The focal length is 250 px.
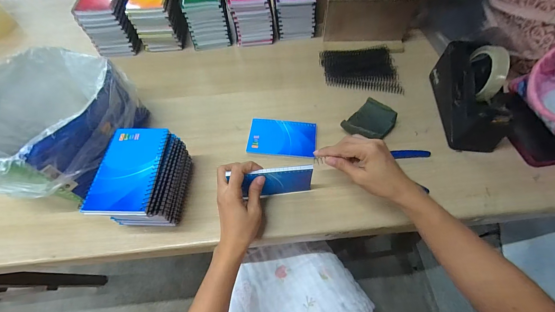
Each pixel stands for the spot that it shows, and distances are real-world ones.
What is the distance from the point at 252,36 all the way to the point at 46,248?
60.1 centimetres

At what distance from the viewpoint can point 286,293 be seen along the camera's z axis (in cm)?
49.5

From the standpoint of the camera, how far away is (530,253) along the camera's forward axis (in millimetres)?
605

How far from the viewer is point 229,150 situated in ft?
1.574

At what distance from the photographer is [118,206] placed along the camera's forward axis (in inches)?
12.56

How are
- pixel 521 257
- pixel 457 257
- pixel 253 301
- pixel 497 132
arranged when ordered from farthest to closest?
pixel 521 257 > pixel 253 301 > pixel 497 132 > pixel 457 257

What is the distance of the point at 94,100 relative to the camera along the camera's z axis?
37.0 cm

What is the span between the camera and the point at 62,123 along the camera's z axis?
0.348 metres

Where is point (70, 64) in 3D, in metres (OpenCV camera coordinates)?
(-0.362, -0.159, 0.435)

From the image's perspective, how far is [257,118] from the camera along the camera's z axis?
1.699 ft

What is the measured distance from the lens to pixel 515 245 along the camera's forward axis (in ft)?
2.112

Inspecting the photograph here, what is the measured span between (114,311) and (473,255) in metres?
1.445

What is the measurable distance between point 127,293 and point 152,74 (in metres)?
1.108

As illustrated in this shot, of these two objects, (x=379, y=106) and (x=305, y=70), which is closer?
(x=379, y=106)

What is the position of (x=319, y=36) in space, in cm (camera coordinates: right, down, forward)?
(11.2, -31.5, 65.8)

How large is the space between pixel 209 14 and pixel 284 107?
28.7 centimetres

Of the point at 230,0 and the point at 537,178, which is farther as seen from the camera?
the point at 230,0

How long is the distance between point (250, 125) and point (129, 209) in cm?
26.8

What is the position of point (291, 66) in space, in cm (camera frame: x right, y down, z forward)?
(3.3, -21.5, 60.0)

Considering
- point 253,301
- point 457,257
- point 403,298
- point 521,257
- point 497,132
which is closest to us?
point 457,257

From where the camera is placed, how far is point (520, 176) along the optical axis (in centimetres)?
42.7

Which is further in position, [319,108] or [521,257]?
[521,257]

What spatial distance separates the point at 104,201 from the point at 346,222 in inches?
13.74
